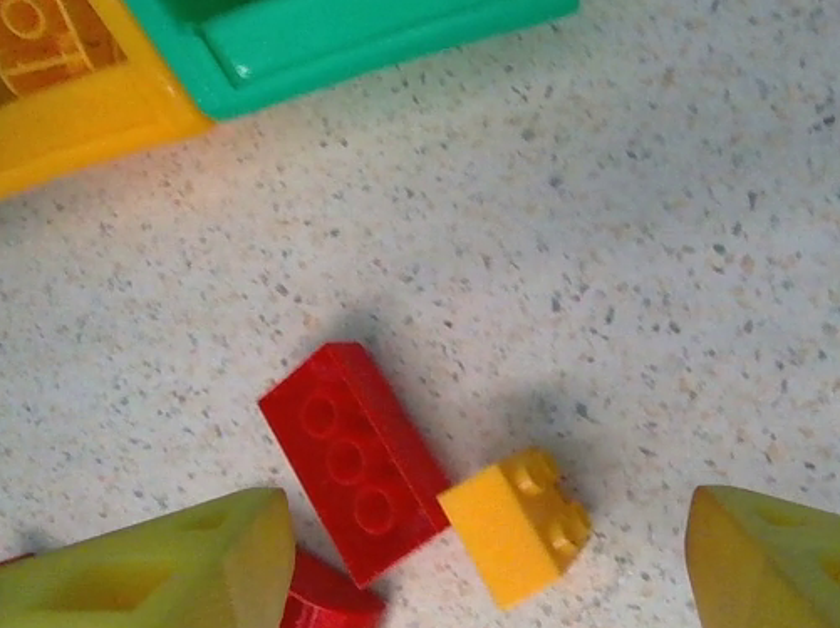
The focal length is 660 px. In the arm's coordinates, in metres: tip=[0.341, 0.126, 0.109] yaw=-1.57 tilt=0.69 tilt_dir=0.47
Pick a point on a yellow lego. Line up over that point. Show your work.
Yellow lego: at (518, 530)
Where the gripper would land: (612, 448)
Offset right in the image ≈ -0.018 m
Offset up in the image ≈ -0.017 m
Image right, in the arm's axes = (cos(yaw), sin(yaw)) = (cos(-1.57), sin(-1.57)) = (0.001, -1.000)
Image up, in the arm's axes = (-sin(yaw), cos(yaw)) = (1.000, 0.001)
Move = offset right × image right + offset up × image up = -0.018 × (0.001, -1.000) + (-0.017) × (1.000, 0.001) = (-0.017, 0.018) m
Goal = tip + move = (0.341, 0.126) + (-0.017, 0.018) = (0.324, 0.144) m
Distance to move = √((-0.017)² + 0.018²) = 0.025 m
Lined up before moving (within 0.02 m)? 0.025 ≥ 0.02, so no
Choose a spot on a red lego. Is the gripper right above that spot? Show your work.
Red lego: at (362, 463)
Where the gripper would land: (612, 448)
Offset right in the image ≈ -0.068 m
Offset up in the image ≈ -0.004 m
Image right, in the arm's axes = (cos(yaw), sin(yaw)) = (cos(-1.57), sin(-1.57)) = (0.001, -1.000)
Image up, in the arm's axes = (-sin(yaw), cos(yaw)) = (1.000, 0.001)
Move = offset right × image right + offset up × image up = -0.068 × (0.001, -1.000) + (-0.004) × (1.000, 0.001) = (-0.004, 0.068) m
Goal = tip + move = (0.341, 0.126) + (-0.004, 0.068) = (0.337, 0.194) m
Distance to move = √((-0.004)² + 0.068²) = 0.068 m
Lined up (within 0.02 m)? 0.068 ≥ 0.02, so no
